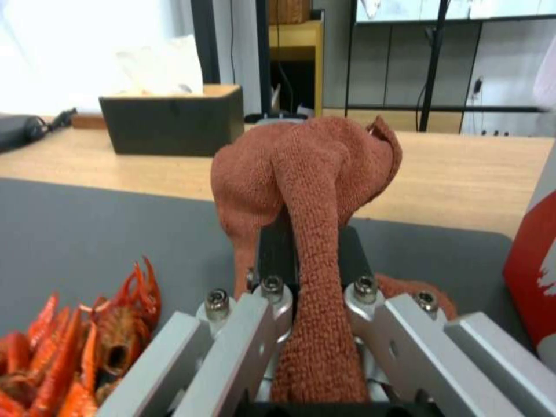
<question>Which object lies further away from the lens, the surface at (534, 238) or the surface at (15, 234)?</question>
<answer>surface at (15, 234)</answer>
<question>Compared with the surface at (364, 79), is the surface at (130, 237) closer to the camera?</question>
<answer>yes</answer>
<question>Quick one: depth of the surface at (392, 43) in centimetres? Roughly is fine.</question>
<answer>223</answer>
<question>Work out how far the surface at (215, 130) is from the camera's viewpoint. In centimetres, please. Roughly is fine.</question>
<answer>47</answer>
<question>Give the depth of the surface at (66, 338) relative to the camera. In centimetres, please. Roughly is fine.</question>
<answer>19</answer>
